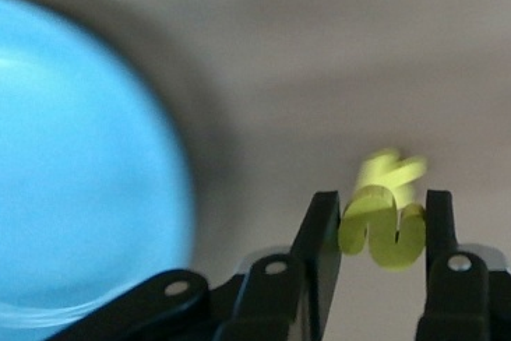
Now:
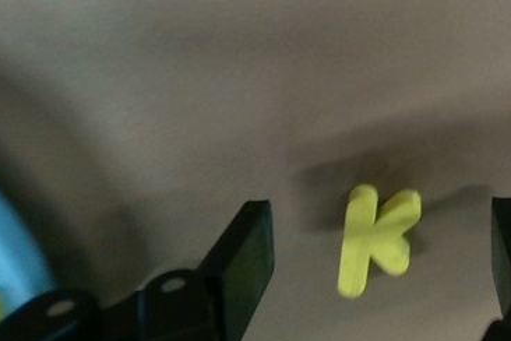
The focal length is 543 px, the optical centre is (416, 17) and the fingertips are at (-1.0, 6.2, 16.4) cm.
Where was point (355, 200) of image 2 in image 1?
[381, 158]
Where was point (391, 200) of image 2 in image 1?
[406, 155]
